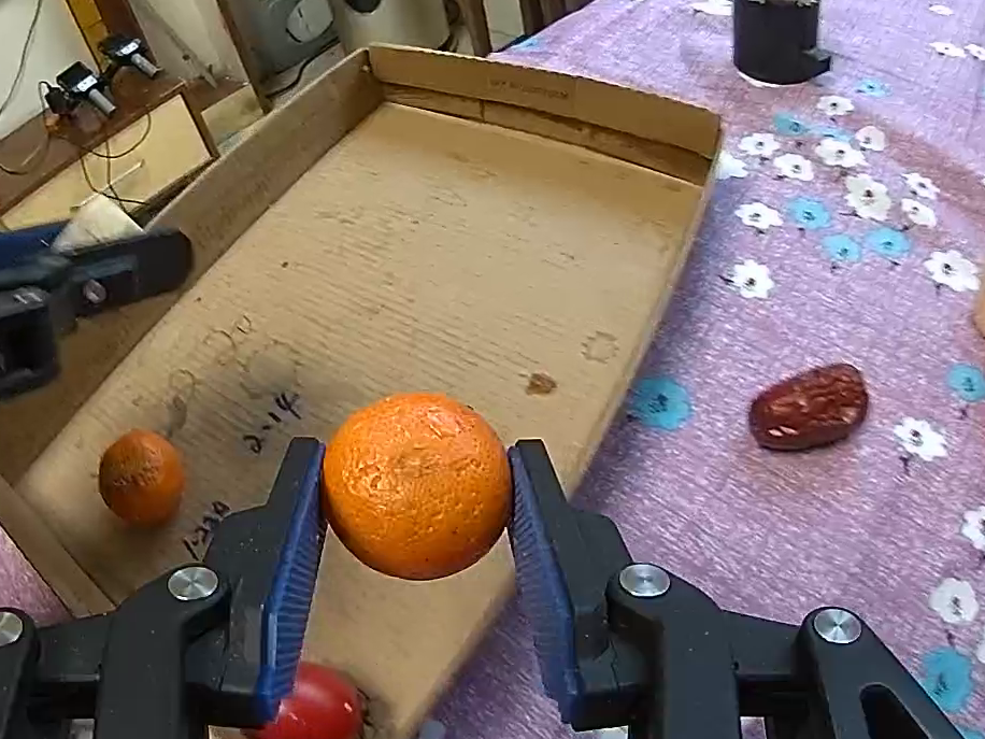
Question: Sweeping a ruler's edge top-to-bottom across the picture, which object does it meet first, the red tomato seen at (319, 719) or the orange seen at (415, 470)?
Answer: the orange

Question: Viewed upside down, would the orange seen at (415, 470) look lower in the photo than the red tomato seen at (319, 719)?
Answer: yes

